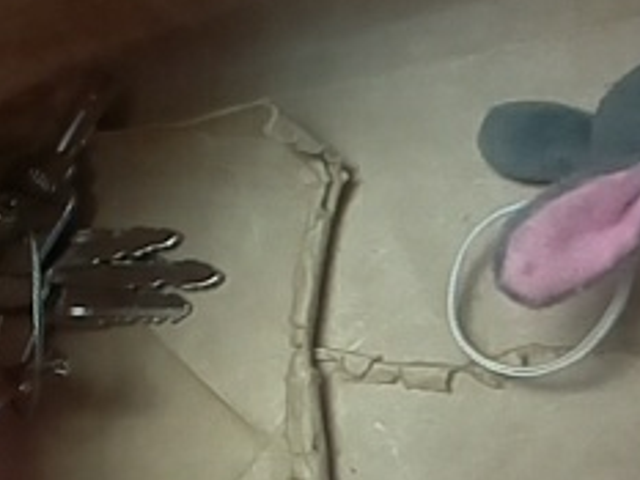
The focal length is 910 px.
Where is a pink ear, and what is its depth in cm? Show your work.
Position in the image: (586, 229)
Edges: (564, 194), (603, 272)
Size in pixels = sqrt((603 - 564)^2 + (272 - 194)^2) = 87 px
Physical size ≈ 1.3 cm
Distance = focal length * physical size / size in pixels = 910 * 1.3 / 87 = 13.6 cm
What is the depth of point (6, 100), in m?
0.206
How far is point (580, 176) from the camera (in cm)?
13.5
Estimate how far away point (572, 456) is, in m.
0.166
